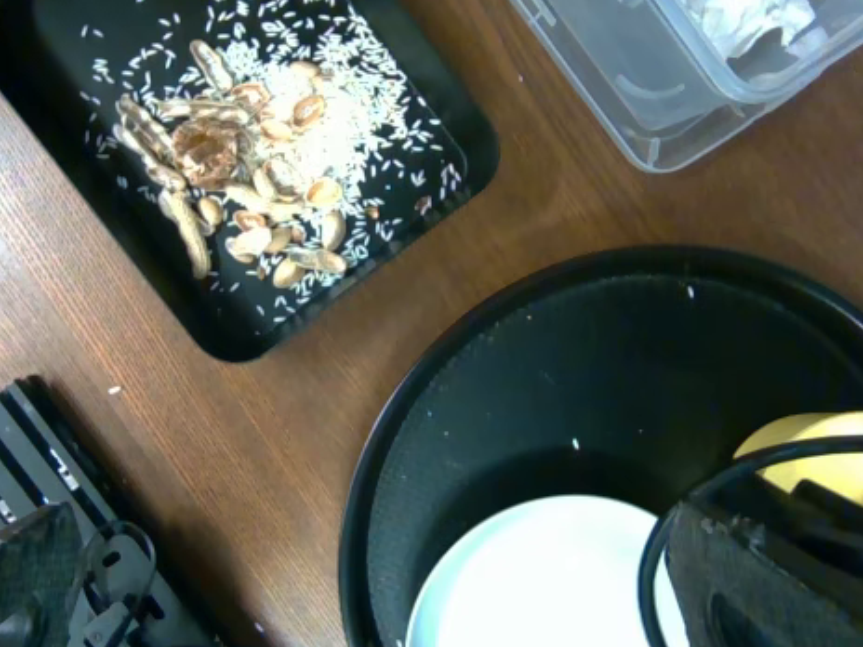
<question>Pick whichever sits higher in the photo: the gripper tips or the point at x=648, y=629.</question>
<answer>the gripper tips</answer>
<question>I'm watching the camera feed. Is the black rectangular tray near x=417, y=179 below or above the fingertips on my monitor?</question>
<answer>above</answer>
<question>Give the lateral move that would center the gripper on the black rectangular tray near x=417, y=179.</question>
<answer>0.8 inches right</answer>
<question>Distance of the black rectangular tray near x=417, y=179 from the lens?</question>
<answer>13.6 inches</answer>
